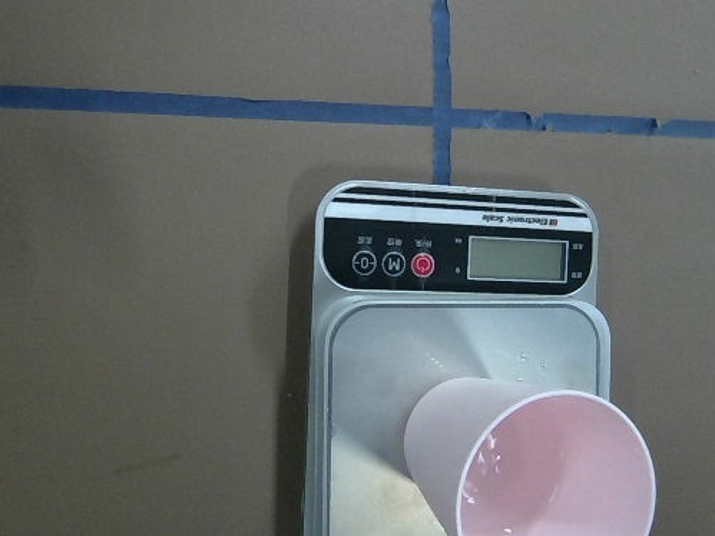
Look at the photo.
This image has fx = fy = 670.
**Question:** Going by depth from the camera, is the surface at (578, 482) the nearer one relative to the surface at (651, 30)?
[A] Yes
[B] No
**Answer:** A

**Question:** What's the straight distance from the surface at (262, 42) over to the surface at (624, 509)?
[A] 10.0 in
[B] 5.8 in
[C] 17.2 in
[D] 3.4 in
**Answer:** A

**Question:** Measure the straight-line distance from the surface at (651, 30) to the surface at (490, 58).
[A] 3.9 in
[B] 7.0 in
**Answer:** A

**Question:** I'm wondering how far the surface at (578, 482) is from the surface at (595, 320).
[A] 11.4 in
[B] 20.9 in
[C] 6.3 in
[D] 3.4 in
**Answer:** D

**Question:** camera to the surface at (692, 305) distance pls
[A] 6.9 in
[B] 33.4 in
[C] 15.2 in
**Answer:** C

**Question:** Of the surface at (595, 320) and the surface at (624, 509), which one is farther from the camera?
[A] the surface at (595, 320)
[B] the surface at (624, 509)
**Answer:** A

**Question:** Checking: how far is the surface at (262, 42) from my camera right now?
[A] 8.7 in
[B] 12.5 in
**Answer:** B

